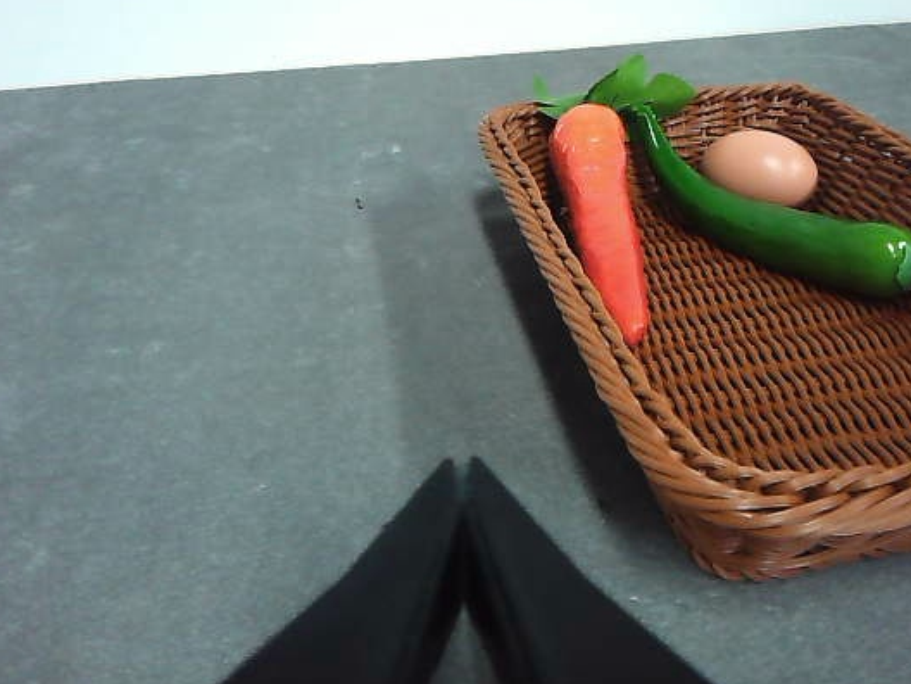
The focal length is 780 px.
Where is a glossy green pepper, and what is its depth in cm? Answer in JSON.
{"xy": [770, 230], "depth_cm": 37.1}
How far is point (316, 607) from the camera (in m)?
0.080
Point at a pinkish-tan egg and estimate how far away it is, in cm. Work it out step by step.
Position in the image: (760, 166)
Opposite edges: (708, 147), (816, 183)
Size in the image = sqrt((816 - 708)**2 + (183 - 147)**2) = 114 px
True size ~ 5.8 cm
Depth = focal length * true size / size in the image = 780 * 5.8 / 114 = 39.7 cm
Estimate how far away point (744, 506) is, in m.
0.194
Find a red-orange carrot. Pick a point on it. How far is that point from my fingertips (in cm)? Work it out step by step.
Where the fingertips would meet: pixel (469, 479), depth ~ 12.3 cm
Red-orange carrot: pixel (603, 213), depth ~ 35.7 cm
Forward = object depth - fingertip depth = 35.7 - 12.3 = 23.4 cm
Right of the fingertips ~ 6.3 cm
Down from the fingertips ~ -6.5 cm
Distance = sqrt(forward**2 + right**2 + down**2) = sqrt(23.4**2 + 6.3**2 + (-6.5)**2) = 25.1 cm
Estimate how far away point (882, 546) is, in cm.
24.2
